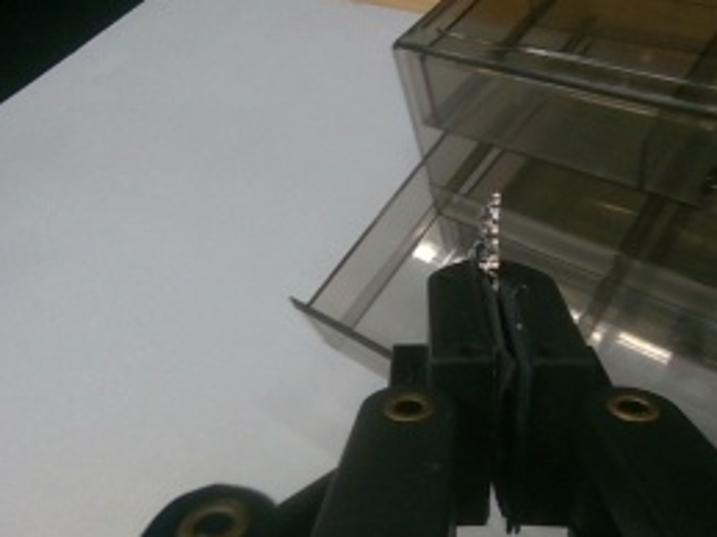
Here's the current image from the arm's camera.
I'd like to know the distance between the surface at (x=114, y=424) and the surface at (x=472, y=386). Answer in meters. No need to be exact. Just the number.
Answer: 0.22
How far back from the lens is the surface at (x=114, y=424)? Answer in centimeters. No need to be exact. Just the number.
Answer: 26
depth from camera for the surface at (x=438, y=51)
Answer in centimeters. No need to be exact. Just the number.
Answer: 18
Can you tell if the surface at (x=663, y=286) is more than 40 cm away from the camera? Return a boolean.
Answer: false
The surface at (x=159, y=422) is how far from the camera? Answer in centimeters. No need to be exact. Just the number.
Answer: 25
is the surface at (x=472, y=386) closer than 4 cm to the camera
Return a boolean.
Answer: false
